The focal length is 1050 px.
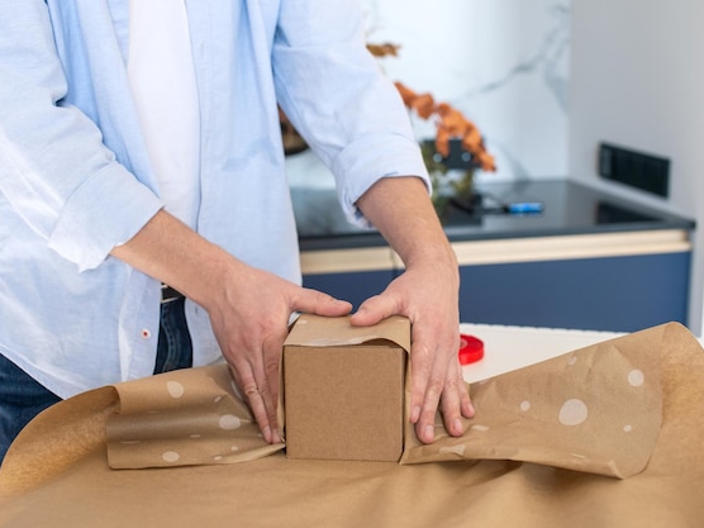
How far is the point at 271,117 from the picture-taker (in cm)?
121

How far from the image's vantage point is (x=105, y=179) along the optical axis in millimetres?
1013

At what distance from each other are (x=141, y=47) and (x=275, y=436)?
17.7 inches

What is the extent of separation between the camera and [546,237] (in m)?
1.90

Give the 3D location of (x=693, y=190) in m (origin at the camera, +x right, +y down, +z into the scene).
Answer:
(0.62, -0.13, 1.93)

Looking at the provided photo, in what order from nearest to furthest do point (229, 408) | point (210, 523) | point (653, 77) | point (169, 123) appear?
point (210, 523)
point (229, 408)
point (169, 123)
point (653, 77)

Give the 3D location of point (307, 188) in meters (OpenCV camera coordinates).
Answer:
(-0.10, -0.17, 2.32)

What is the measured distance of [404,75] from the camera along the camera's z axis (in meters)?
2.34

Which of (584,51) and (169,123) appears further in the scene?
(584,51)

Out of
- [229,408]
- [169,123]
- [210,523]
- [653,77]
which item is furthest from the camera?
[653,77]

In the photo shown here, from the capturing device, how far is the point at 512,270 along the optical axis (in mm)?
1897

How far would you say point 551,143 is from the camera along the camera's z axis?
7.97 ft

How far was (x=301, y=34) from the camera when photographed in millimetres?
1224

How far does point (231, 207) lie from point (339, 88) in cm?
19

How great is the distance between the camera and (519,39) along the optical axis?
2359 millimetres

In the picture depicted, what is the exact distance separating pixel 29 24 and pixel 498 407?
1.90 ft

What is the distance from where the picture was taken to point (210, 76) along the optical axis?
1.15 metres

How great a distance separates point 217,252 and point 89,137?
0.17 m

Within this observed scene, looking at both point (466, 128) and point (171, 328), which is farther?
point (466, 128)

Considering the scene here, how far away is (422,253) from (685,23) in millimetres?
1068

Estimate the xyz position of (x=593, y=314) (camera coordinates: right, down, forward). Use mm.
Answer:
(447, 94, 1955)

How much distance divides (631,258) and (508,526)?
124 centimetres

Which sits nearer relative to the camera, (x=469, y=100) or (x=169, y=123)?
(x=169, y=123)
